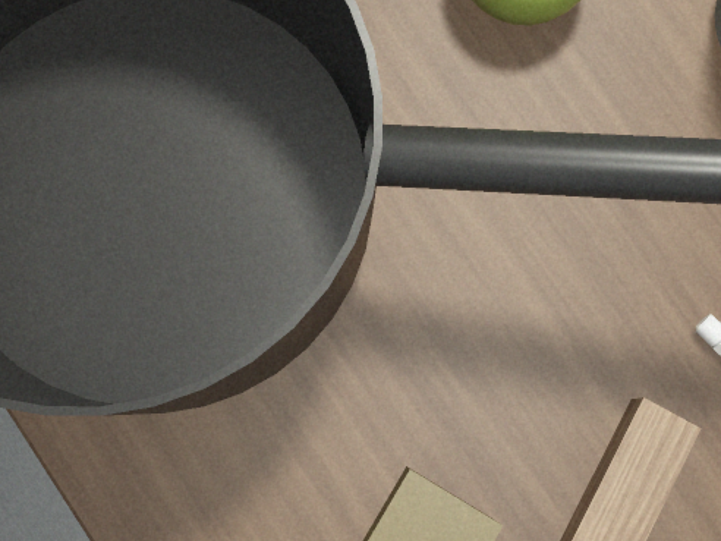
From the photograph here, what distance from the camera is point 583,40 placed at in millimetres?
497

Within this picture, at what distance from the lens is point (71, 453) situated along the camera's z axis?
0.471 m

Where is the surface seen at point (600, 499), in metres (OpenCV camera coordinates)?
(0.098, 0.094, 0.444)

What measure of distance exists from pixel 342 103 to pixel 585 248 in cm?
12.7

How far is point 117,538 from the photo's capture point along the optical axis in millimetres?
466

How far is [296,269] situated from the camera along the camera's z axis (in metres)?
0.478

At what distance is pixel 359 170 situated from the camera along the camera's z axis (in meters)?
0.484

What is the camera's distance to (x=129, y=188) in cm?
48.4

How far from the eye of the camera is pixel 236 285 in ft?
1.566

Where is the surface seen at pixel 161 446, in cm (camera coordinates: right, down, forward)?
(-8.5, 7.5, 47.1)

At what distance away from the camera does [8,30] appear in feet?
1.594

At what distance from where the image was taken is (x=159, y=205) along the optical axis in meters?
0.483

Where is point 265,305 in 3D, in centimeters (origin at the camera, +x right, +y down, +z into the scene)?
(-4.1, 1.5, 47.6)
